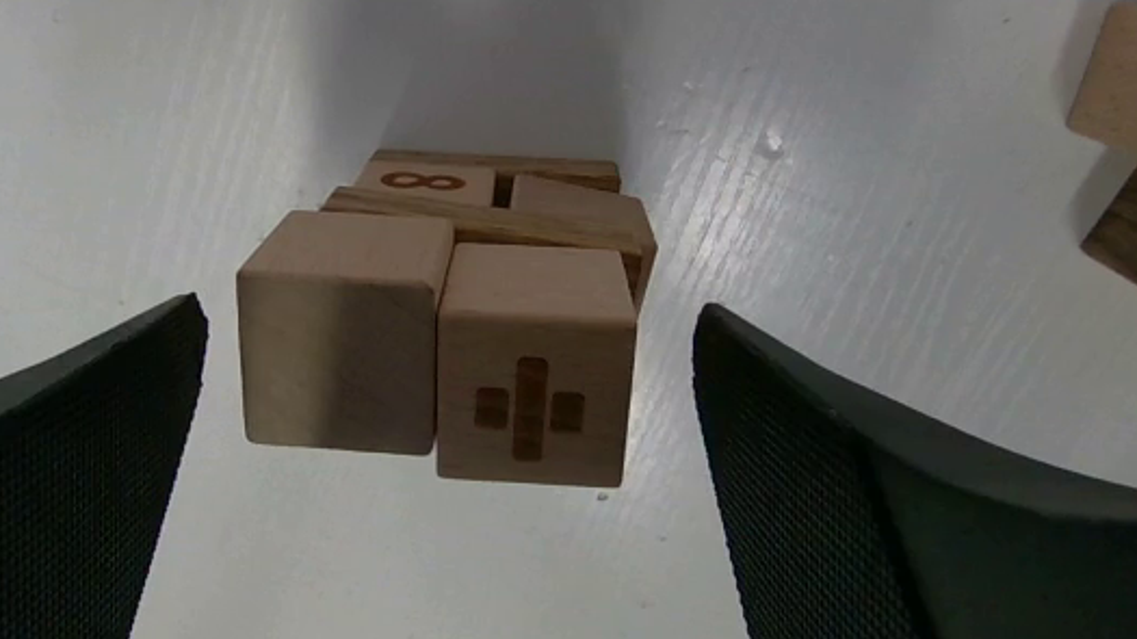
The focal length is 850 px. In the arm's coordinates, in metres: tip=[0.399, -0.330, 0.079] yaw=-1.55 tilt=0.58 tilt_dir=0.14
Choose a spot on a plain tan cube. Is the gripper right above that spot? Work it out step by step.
Plain tan cube: at (338, 295)
Spot straight below the gripper: (444, 316)
Gap right in the image ~ -0.013 m
Gap up in the image ~ 0.012 m
Image right, in the arm's axes = (cos(yaw), sin(yaw)) = (cos(-1.55), sin(-1.55)) = (0.021, -1.000)
Image up, in the arm's axes = (-sin(yaw), cos(yaw)) = (1.000, 0.021)
Move = gap right * image right + gap up * image up = -0.013 * (0.021, -1.000) + 0.012 * (1.000, 0.021) = (0.012, 0.013) m
New position = tip + move = (0.399, -0.330) + (0.012, 0.013) = (0.411, -0.317) m
Length of the move = sqrt(0.012**2 + 0.013**2) = 0.018 m
Lined up (within 0.02 m)? 0.018 < 0.02, so yes
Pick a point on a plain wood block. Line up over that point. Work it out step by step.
Plain wood block: at (1122, 107)
Spot straight below the gripper: (444, 316)
Gap right in the image ~ 0.142 m
Gap up in the image ~ 0.030 m
Image right, in the arm's axes = (cos(yaw), sin(yaw)) = (cos(-1.55), sin(-1.55)) = (0.021, -1.000)
Image up, in the arm's axes = (-sin(yaw), cos(yaw)) = (1.000, 0.021)
Move = gap right * image right + gap up * image up = 0.142 * (0.021, -1.000) + 0.030 * (1.000, 0.021) = (0.033, -0.141) m
New position = tip + move = (0.399, -0.330) + (0.033, -0.141) = (0.432, -0.471) m
Length of the move = sqrt(0.033**2 + (-0.141)**2) = 0.145 m
Lined up before moving (within 0.02 m)? 0.145 >= 0.02, so no
